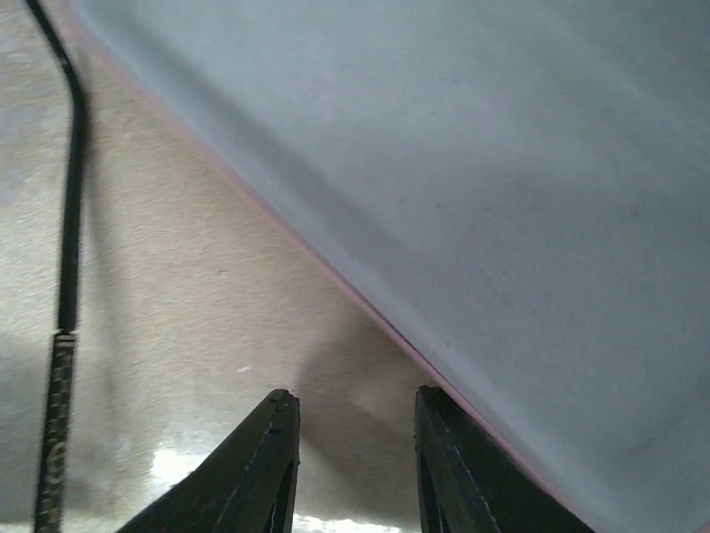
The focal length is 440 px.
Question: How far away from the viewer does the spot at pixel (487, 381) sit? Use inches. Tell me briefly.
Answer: About 3.6 inches.

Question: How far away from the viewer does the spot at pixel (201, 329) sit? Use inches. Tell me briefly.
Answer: About 4.0 inches.

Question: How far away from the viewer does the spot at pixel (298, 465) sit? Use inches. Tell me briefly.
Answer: About 3.9 inches.

